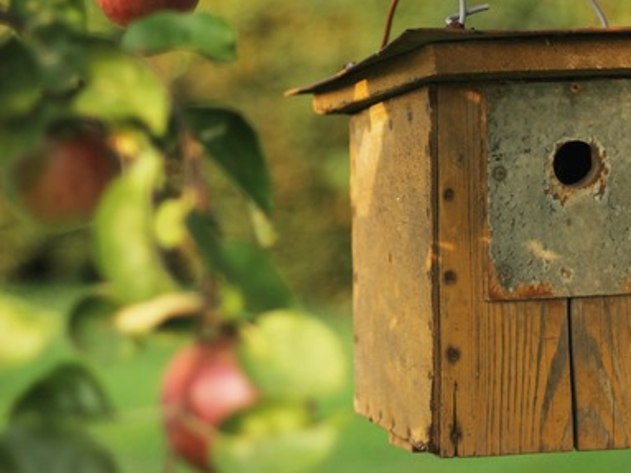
Along the camera's viewing axis, the birdhouse at <532, 233> is 1.4 m out.
The depth of the rusty metal plate is 1.4 m.
Along the camera's viewing axis, the spot at pixel <144, 271> is 0.9 m out.
The Euclidean distance from the spot at pixel <144, 271> to the rusty metal plate at <574, 188> measures 0.6 m.
As the crow flies, the birdhouse at <532, 233> to the spot at pixel <597, 107> is 0.1 m.
As far as I can tell, the spot at pixel <597, 107> is 1.4 m from the camera.
From the viewpoint of this photo, the spot at pixel <463, 295> is 1.4 m away.
The spot at pixel <513, 103> has a depth from the camera of 1.4 m.
